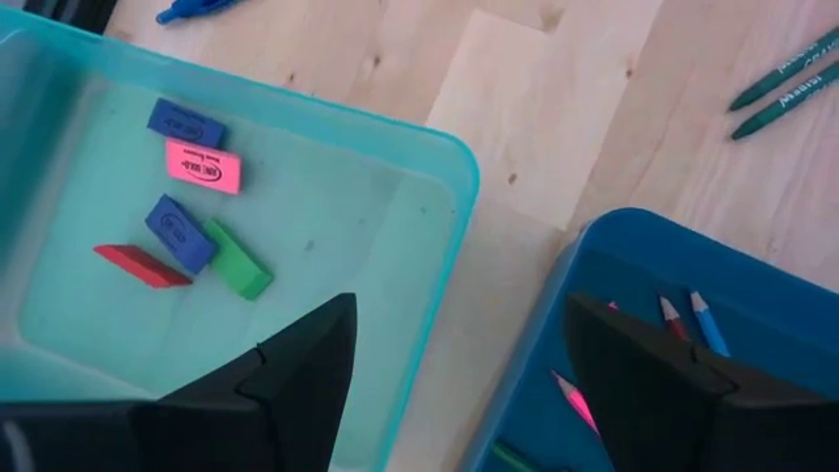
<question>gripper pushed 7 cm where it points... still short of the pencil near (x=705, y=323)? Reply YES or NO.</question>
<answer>YES</answer>
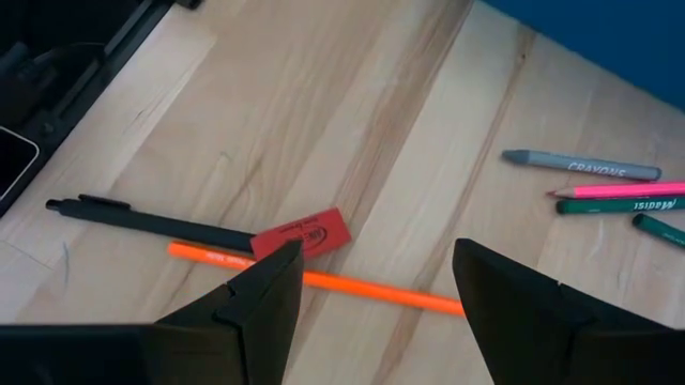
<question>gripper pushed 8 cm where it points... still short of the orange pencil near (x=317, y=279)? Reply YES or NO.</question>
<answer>NO</answer>
